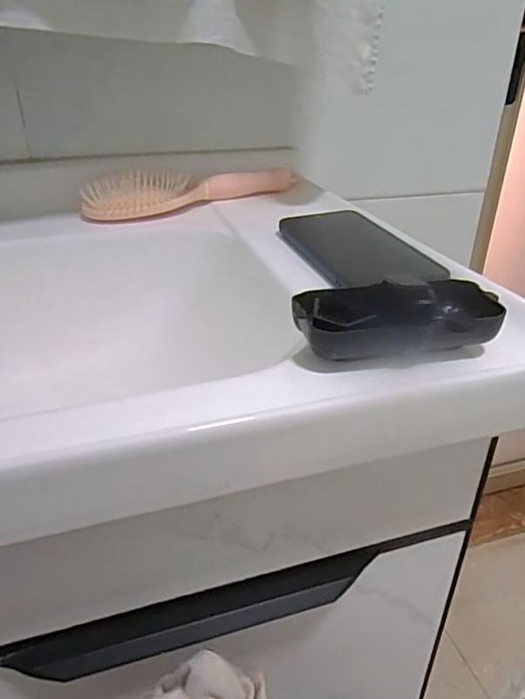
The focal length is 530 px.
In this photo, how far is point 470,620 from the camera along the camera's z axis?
981 millimetres

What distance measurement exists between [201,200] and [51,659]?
42.6cm

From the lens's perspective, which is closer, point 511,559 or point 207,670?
point 207,670

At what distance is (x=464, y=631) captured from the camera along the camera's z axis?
96.5 cm

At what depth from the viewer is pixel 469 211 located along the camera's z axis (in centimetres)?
73.2

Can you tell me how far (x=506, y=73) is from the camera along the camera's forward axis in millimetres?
666

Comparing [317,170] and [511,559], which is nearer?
[317,170]

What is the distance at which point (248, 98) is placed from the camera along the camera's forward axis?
65.8cm

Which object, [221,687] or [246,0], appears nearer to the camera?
[221,687]

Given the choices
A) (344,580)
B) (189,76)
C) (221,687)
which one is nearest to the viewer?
(221,687)

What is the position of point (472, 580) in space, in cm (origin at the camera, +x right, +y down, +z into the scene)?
(41.5, 45.6, 104.2)

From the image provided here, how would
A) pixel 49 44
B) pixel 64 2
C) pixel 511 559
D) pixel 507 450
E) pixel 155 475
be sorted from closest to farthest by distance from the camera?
1. pixel 155 475
2. pixel 64 2
3. pixel 49 44
4. pixel 511 559
5. pixel 507 450

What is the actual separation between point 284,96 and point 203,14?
266mm

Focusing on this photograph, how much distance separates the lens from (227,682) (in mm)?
256

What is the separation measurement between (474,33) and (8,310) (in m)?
0.61

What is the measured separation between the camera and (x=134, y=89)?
2.008 ft

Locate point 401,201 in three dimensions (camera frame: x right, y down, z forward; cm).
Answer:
(18.4, -19.5, 69.6)

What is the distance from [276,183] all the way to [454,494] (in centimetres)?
39.1

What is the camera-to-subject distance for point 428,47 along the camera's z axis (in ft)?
2.03

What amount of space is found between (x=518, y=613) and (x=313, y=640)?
82.4cm

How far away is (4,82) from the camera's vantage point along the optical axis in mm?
519

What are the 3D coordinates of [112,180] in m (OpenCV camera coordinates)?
(-0.150, -0.170, 0.530)

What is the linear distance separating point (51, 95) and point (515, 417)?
548 millimetres
